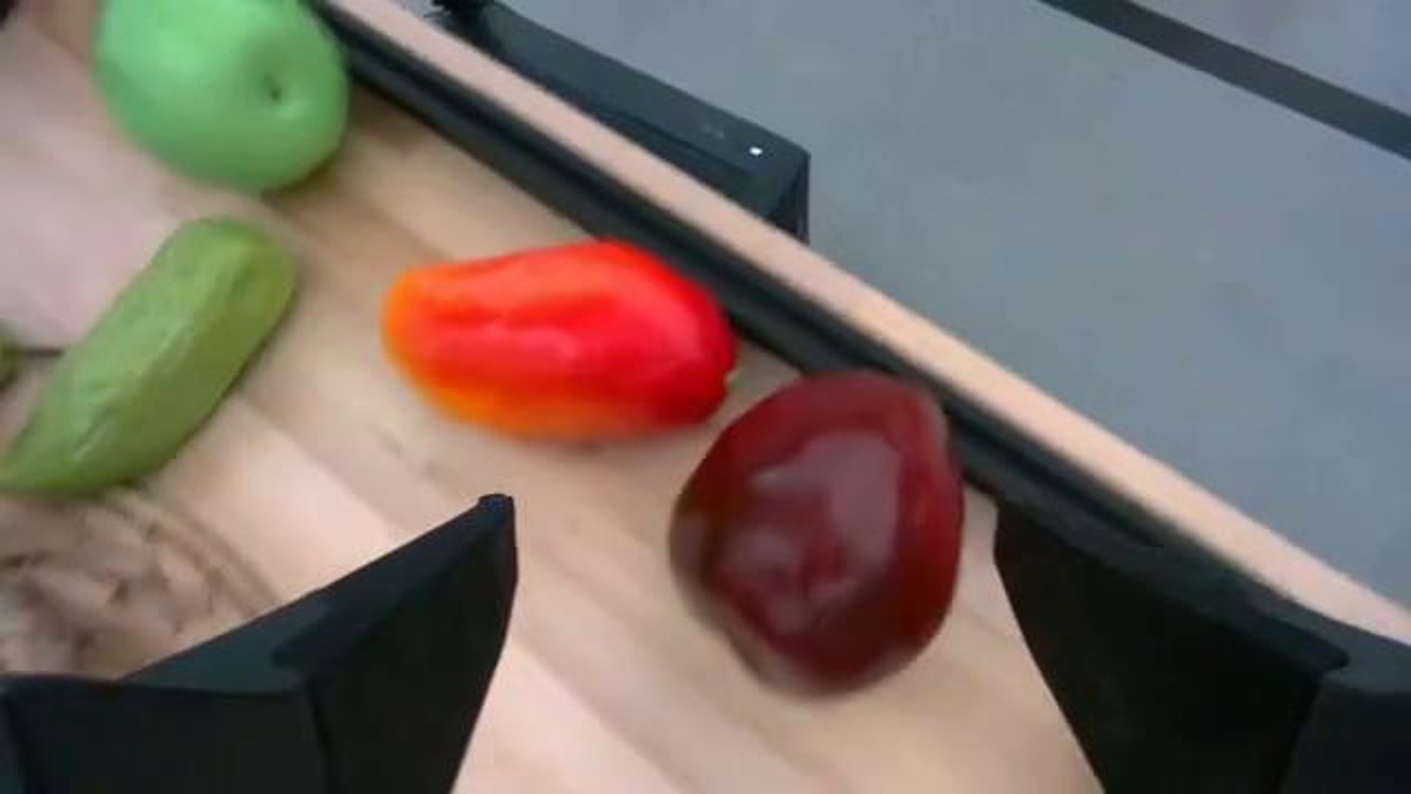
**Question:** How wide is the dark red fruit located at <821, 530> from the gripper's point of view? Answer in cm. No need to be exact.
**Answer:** Close to 8 cm.

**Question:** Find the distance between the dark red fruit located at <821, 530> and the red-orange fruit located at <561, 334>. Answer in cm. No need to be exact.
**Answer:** 10 cm

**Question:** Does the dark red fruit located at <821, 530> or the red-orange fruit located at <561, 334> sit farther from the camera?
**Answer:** The red-orange fruit lies farther out.

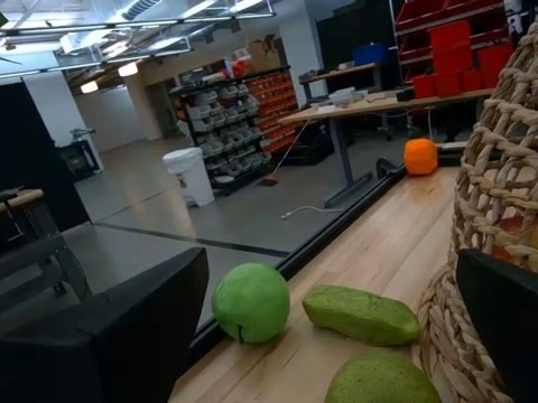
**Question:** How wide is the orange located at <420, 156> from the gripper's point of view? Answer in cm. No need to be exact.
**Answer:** Close to 6 cm.

